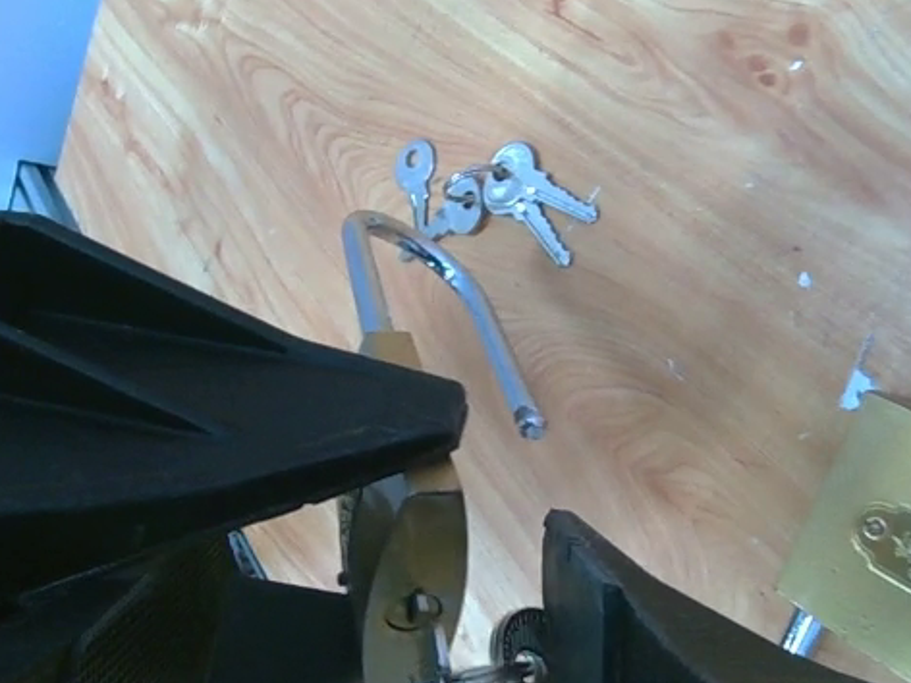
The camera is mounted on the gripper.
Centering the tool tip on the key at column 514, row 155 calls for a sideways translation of 0.035 m to the right.
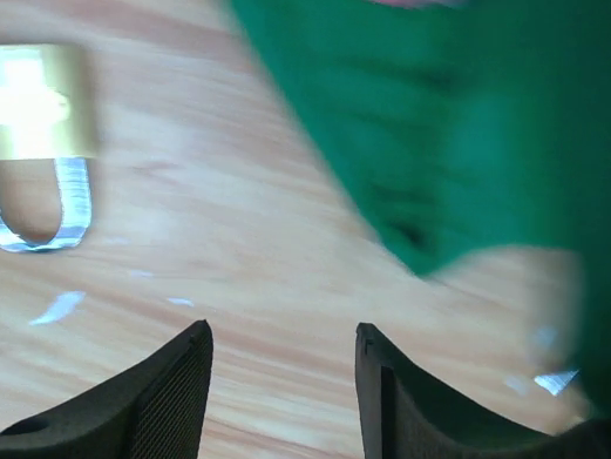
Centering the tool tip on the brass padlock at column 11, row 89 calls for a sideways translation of 0.131 m to the left.
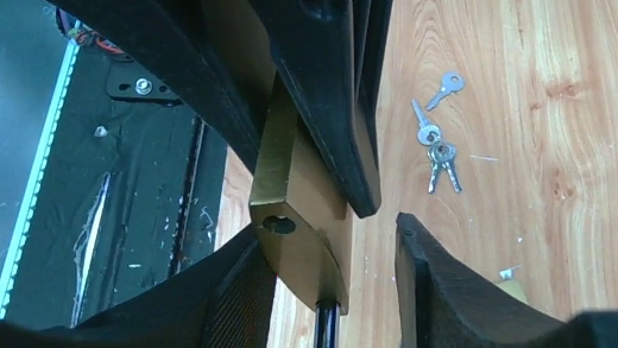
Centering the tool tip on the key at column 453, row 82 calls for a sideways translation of 0.087 m to the right.
